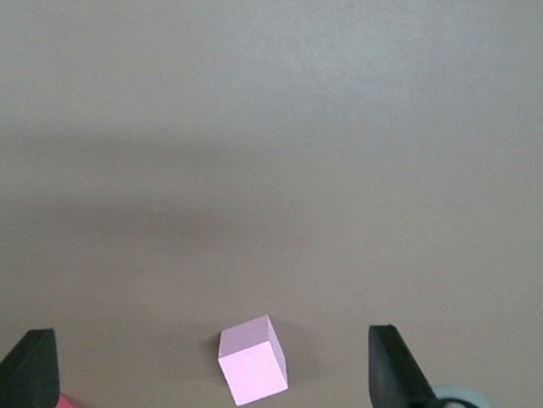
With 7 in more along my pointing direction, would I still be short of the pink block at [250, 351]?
Yes
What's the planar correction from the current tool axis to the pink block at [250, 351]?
Right: 0.6 in / down: 8.3 in
